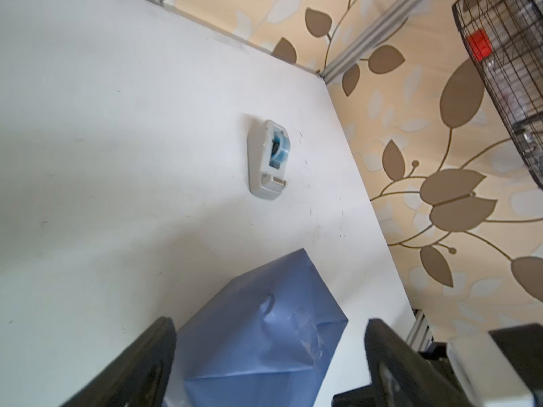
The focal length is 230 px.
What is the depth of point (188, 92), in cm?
34.9
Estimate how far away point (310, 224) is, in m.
0.44
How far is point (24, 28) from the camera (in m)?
0.24
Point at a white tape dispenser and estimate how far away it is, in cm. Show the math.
Position in the image: (268, 142)
Edges: (269, 120), (269, 199)
Size in pixels = 199 − 120 = 79 px
Actual size ≈ 12.1 cm
Distance = focal length × actual size / size in pixels = 230 × 12.1 / 79 = 35.2 cm
